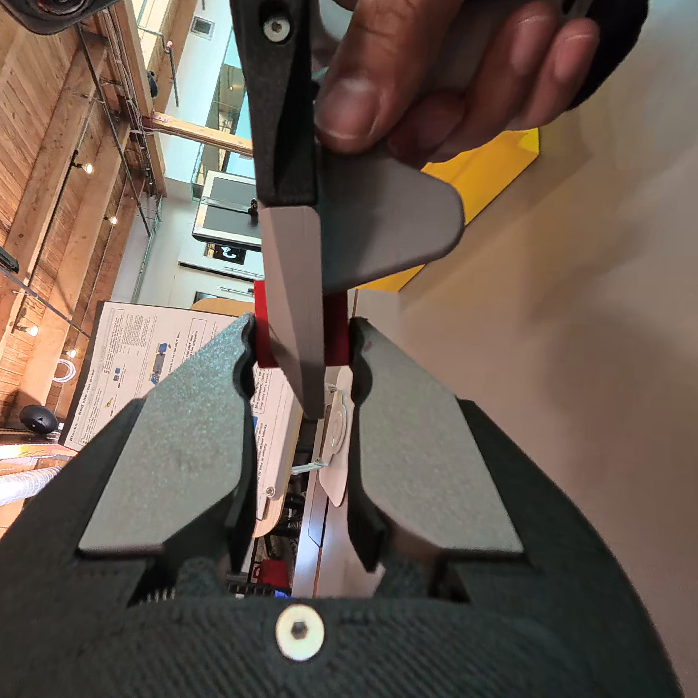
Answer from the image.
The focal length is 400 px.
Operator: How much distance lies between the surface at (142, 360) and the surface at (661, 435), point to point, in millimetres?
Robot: 679 mm
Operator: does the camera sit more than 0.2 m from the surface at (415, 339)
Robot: Yes
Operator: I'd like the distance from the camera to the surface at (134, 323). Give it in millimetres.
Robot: 681 mm
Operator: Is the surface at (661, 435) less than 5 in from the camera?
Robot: No
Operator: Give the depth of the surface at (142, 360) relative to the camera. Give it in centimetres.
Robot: 65.3 cm
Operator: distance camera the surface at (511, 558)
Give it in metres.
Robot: 0.065 m
